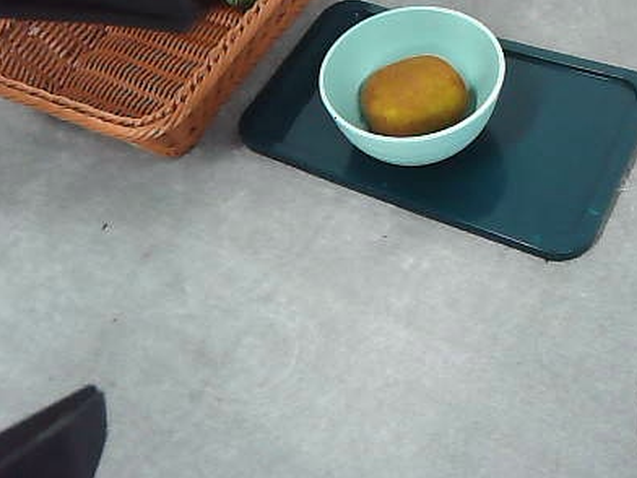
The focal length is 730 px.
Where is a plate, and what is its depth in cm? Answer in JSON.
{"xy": [572, 155], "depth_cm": 48.9}
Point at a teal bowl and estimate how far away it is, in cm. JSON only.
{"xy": [421, 30], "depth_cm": 50.8}
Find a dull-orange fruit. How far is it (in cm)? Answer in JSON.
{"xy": [413, 95], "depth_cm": 47.4}
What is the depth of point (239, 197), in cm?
50.8
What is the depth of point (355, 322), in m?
0.444
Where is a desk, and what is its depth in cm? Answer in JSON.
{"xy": [330, 334], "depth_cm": 44.2}
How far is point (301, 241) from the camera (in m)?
0.482
